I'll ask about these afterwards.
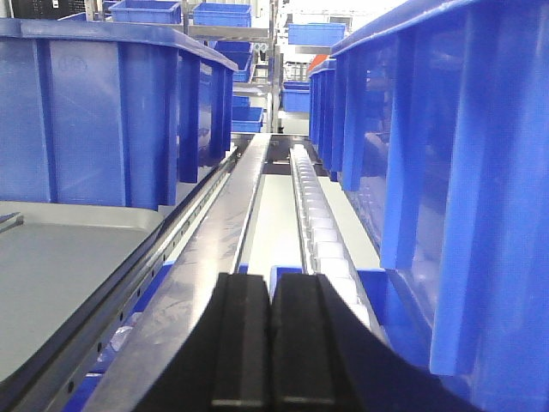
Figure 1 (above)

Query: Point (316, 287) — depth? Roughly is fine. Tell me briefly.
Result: Roughly 4 in from the viewpoint.
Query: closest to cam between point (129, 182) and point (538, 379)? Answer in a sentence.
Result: Point (538, 379) is closer to the camera.
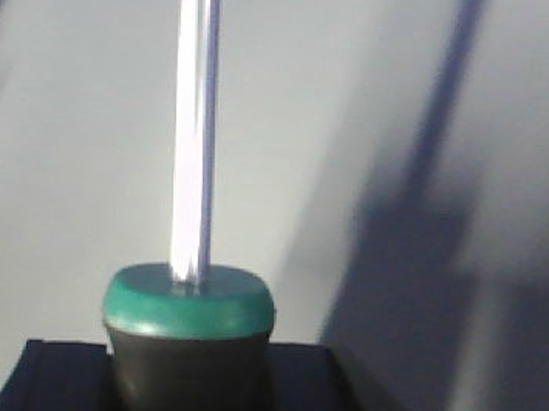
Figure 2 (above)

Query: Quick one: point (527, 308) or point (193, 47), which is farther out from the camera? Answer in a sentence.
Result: Point (527, 308) is the farther one.
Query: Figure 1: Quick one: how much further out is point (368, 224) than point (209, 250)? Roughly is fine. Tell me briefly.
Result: Something like 3 in.
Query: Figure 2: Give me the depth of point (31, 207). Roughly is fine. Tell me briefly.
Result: 9 in from the camera.
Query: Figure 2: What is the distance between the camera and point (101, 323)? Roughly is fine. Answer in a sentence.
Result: It's about 8 in away.
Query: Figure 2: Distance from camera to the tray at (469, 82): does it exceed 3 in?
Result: Yes.
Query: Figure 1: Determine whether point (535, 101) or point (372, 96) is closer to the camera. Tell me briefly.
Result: Should be point (535, 101).
